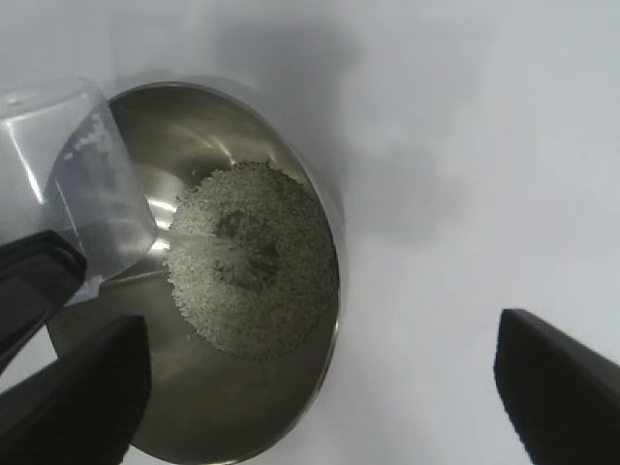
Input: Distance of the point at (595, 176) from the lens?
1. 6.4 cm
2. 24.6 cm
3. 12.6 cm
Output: 2
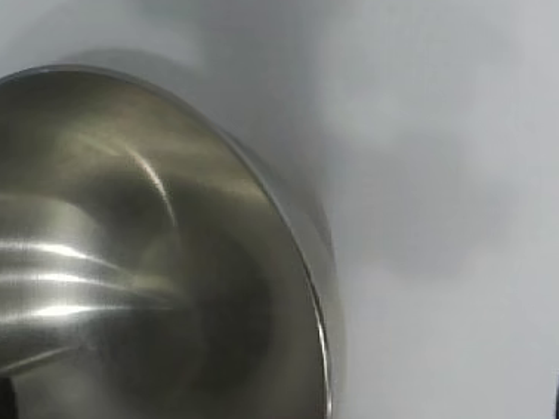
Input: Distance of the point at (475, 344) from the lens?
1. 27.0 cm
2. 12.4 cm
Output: 1
